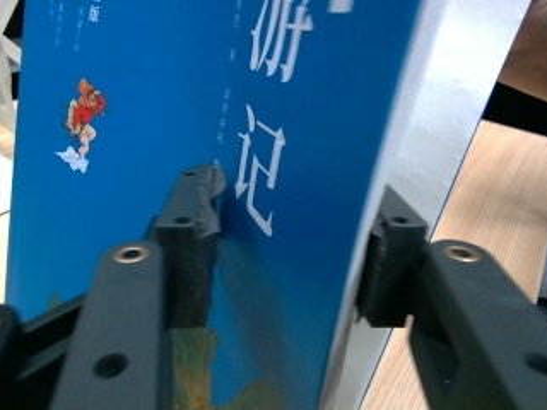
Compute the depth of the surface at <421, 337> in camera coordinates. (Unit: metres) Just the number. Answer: 0.077
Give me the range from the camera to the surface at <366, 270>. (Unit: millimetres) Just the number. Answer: 84
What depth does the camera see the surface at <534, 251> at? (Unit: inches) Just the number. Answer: 12.1
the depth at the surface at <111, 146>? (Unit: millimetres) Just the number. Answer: 157
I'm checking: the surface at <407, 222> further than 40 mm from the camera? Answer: yes
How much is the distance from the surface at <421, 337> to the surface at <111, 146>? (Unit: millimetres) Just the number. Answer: 139
